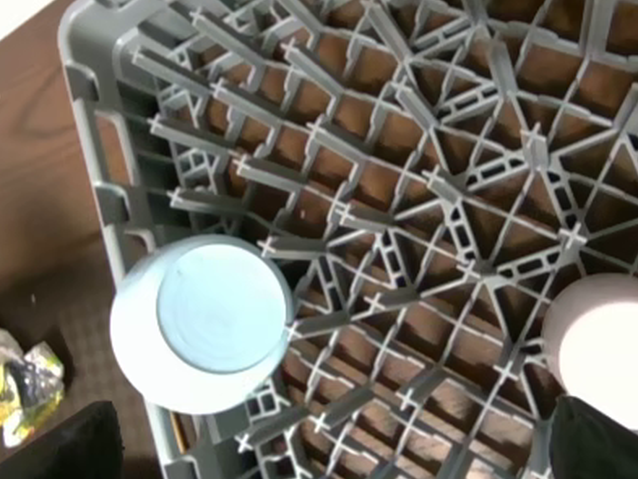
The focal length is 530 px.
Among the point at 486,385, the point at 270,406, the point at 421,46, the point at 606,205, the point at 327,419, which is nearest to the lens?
the point at 327,419

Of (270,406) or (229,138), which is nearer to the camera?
(270,406)

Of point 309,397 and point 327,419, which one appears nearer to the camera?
point 327,419

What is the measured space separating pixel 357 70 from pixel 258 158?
0.319ft

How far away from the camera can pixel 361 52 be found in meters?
0.386

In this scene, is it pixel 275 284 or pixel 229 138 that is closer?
pixel 275 284

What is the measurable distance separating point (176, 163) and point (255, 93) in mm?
87

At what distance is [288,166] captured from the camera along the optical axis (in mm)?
409

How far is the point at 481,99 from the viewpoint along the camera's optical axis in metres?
0.339

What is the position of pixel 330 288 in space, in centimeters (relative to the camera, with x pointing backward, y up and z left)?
(-37.8, -3.5, -0.9)

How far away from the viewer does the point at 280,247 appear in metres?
0.341

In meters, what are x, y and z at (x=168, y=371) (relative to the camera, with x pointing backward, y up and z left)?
(-0.288, -0.072, 0.082)

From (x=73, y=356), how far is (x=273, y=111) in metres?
0.297

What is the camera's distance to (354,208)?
1.166 ft

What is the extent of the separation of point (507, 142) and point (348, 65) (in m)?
0.128

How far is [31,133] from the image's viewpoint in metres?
0.538

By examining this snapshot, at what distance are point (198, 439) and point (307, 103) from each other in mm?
253

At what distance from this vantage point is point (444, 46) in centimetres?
35.2

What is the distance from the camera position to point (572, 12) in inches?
12.86

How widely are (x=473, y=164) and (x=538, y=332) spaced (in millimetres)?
114

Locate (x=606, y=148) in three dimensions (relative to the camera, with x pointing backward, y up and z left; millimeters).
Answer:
(-311, 55, -174)

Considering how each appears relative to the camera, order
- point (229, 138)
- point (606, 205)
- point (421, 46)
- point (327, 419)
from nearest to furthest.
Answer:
point (327, 419)
point (606, 205)
point (421, 46)
point (229, 138)

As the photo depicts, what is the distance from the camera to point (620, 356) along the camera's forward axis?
0.720 ft
